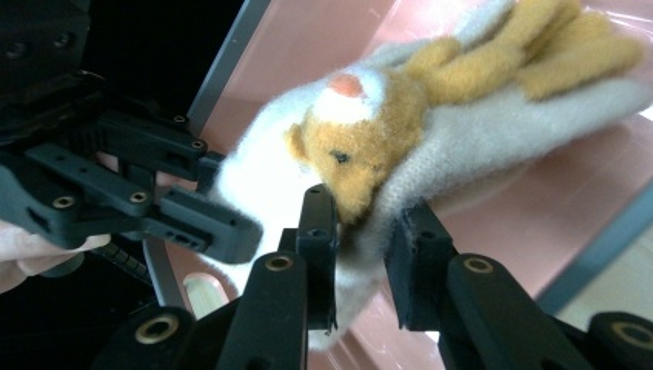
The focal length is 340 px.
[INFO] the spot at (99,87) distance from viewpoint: 163 millimetres
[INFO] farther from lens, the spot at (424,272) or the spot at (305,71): the spot at (305,71)
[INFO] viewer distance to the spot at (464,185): 100 millimetres
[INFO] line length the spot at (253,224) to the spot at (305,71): 121 millimetres
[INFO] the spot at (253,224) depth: 136 millimetres
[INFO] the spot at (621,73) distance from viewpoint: 97 millimetres
